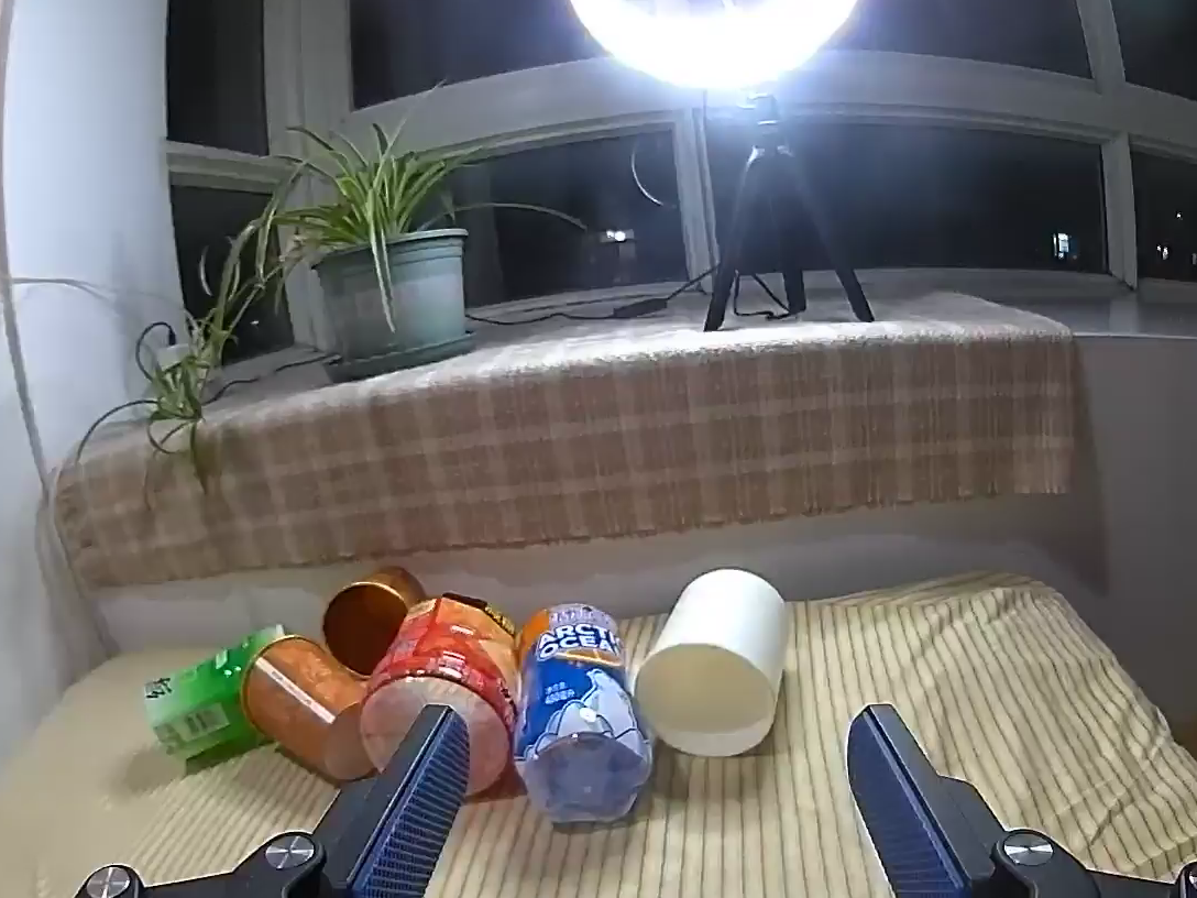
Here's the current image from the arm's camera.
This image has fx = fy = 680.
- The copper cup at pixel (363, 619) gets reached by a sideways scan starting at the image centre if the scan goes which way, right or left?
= left
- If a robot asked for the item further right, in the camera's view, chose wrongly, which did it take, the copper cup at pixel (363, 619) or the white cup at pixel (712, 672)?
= the copper cup
